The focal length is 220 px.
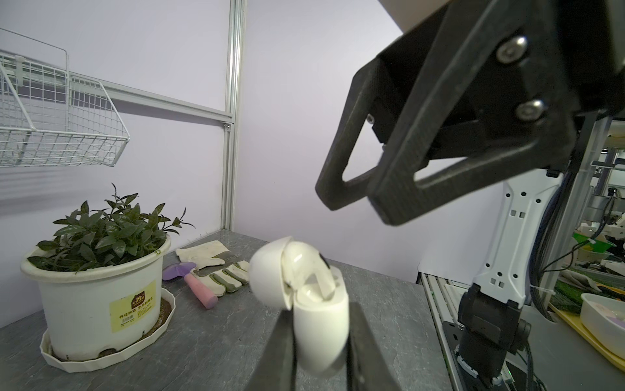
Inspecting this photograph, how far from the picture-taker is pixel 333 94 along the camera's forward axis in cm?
71.6

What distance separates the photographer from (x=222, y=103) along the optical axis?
779 mm

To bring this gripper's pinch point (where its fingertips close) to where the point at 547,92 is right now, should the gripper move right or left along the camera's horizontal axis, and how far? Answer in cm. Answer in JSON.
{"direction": "right", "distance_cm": 6.4}

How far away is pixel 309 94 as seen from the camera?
2.427 feet

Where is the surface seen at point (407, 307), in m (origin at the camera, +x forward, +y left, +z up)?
(0.531, -0.223, -0.260)

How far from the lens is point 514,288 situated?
1.031 ft

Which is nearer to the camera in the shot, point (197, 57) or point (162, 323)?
point (162, 323)

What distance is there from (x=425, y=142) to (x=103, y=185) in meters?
0.663

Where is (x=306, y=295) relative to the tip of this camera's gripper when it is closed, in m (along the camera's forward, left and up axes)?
(-0.017, 0.003, 0.017)

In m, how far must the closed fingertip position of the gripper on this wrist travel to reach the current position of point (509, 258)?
0.367

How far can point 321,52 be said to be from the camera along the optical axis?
711mm

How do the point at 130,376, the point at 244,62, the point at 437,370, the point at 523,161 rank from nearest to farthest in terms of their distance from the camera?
the point at 523,161, the point at 130,376, the point at 437,370, the point at 244,62

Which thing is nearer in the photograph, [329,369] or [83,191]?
[329,369]

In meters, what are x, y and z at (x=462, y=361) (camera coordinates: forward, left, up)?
(0.378, -0.254, -0.273)

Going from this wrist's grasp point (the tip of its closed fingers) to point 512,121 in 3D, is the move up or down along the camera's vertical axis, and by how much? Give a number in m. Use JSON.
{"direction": "up", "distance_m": 0.072}

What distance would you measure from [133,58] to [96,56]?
7.5cm

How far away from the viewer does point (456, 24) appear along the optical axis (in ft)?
0.203

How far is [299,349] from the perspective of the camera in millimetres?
73

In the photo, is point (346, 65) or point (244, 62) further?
point (244, 62)

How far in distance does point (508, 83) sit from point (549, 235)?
753mm

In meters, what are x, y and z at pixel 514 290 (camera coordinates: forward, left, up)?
(0.314, -0.286, -0.131)

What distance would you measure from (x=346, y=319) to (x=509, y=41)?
0.091m

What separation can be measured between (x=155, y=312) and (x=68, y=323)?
4.26 inches

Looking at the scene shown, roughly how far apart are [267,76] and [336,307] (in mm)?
836

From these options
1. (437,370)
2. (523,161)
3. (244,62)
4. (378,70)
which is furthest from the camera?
(244,62)

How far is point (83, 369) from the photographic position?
0.301 m

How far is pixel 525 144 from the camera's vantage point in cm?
6.7
